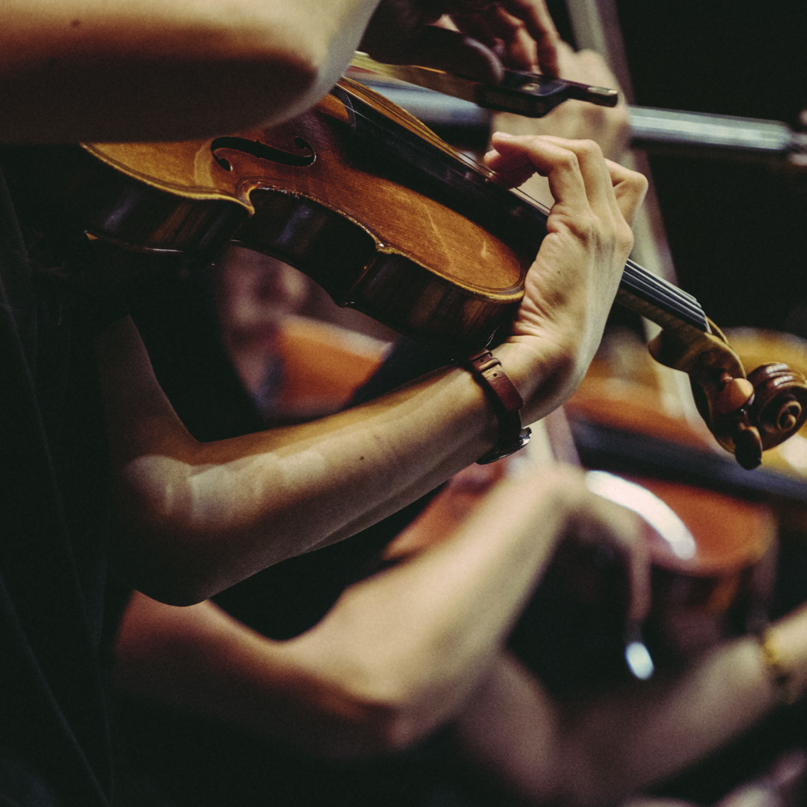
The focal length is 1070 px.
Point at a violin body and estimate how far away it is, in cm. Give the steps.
Position in the image: (311, 218)
Edge pixels: (73, 157), (520, 278)
Apparent size = √((520 - 73)² + (278 - 157)²) = 463 px
True size ≈ 27.2 cm
Depth = focal length · true size / apparent size = 1070 · 27.2 / 463 = 62.9 cm
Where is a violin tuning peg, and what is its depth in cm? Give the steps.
Position in the image: (747, 446)
Edge pixels: (743, 423), (751, 469)
Apparent size = √((751 - 743)² + (469 - 423)²) = 47 px
True size ≈ 3.2 cm
Depth = focal length · true size / apparent size = 1070 · 3.2 / 47 = 72.9 cm
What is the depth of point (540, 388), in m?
0.66
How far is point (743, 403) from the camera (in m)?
0.72
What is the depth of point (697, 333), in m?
0.73
